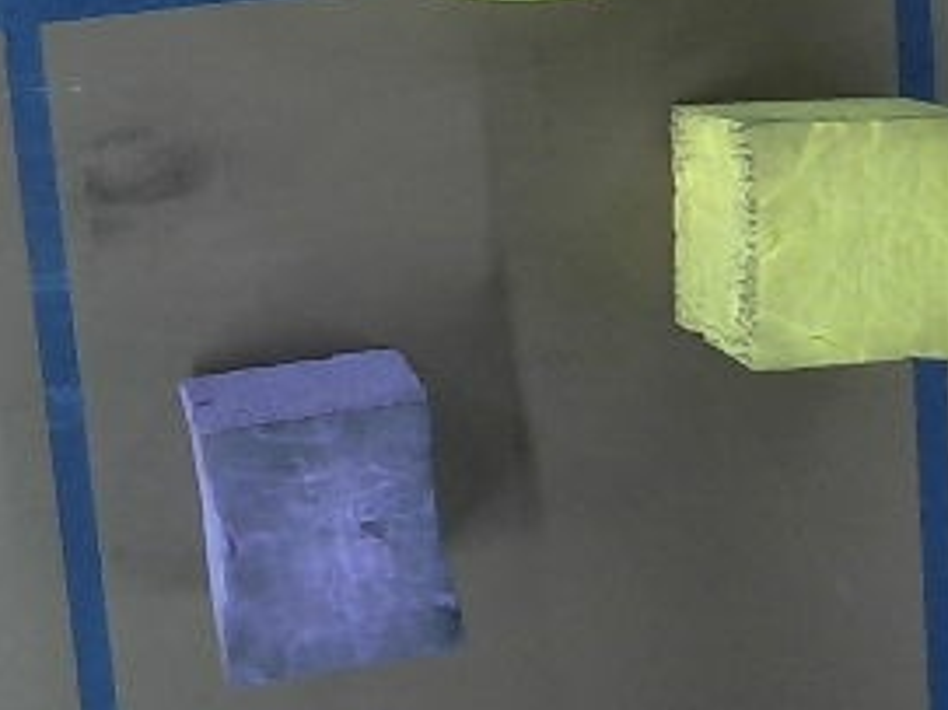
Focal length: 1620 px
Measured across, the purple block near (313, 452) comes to 5.4 cm.
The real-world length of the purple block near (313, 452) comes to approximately 7.5 cm.
